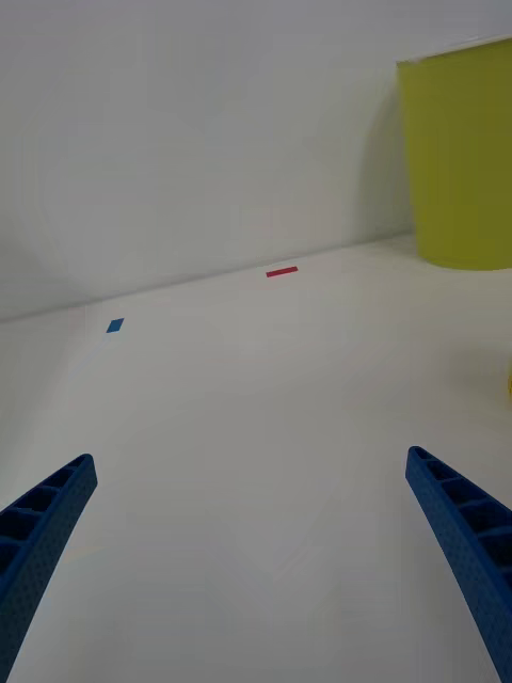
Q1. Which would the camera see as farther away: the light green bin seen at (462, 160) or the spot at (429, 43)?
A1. the spot at (429, 43)

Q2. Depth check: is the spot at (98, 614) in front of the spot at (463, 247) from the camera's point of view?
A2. yes

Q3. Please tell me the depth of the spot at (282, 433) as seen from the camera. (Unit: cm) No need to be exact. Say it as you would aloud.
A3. thirty-four centimetres

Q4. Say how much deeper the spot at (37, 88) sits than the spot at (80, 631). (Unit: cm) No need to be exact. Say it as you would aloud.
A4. twenty-six centimetres

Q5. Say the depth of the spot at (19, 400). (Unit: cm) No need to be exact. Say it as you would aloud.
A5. forty-seven centimetres

